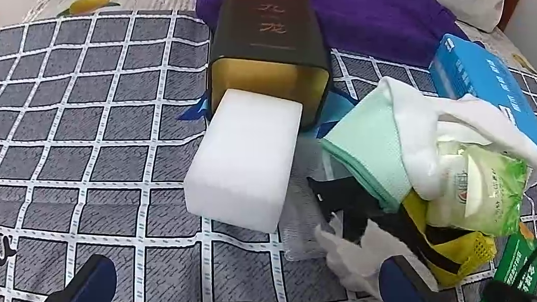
[request] If one sentence says the blue tissue pack is not left of centre and another says the blue tissue pack is not right of centre, which sentence is correct, the first or the second?
[reply] the first
[request] Which sideways nudge to the white sponge block at 241,166 is the risky one with the blue tissue pack nearby, left or right from the camera's view?
[reply] right
[request] If a lamp at the camera lit two equally pale objects, which would get more light, the blue tissue pack or the white sponge block at 241,166?
[reply] the white sponge block
[request] In top-left-origin pixel coordinates, would checking whether the y of the blue tissue pack exceeds the y of the white sponge block at 241,166 return true?
[reply] no
